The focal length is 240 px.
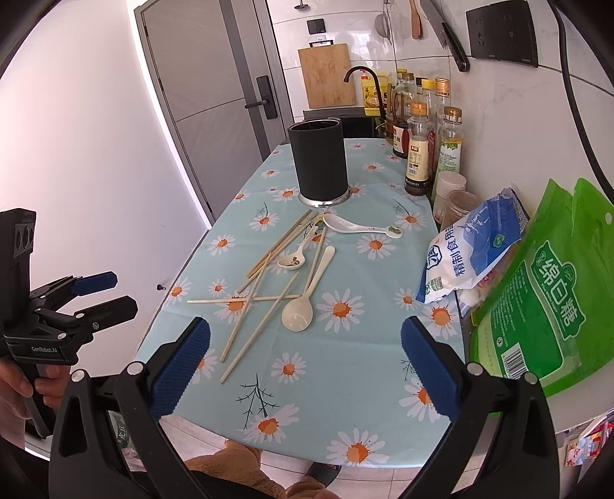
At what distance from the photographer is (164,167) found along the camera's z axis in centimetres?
143.0

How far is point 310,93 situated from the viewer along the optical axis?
3.463 ft

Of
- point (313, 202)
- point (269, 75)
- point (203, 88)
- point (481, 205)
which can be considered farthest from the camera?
point (203, 88)

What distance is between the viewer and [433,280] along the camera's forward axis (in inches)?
11.01

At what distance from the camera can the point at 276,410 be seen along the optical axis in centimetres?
22.2

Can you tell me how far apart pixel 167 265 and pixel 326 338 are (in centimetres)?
165.5

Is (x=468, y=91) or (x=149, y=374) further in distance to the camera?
(x=468, y=91)

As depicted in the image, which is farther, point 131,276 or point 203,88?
point 131,276

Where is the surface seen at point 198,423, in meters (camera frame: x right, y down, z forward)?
(-0.130, 0.208, 0.214)

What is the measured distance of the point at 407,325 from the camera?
0.335ft

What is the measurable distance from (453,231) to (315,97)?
1148 millimetres

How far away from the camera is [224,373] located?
262 millimetres

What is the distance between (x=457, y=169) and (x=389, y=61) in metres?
0.982

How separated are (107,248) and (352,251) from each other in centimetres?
142.7

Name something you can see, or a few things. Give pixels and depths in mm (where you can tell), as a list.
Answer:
- daisy tablecloth [330,369]: 251 mm
- blue-white salt bag [468,250]: 250 mm
- cream spoon [301,307]: 307 mm
- green sugar bag [545,299]
- white ceramic spoon [361,227]: 410 mm
- small patterned spoon [294,260]: 386 mm

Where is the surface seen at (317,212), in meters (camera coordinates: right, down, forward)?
(0.027, -0.087, 0.472)

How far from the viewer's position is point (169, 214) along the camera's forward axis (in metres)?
1.548

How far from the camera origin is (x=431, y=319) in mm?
266
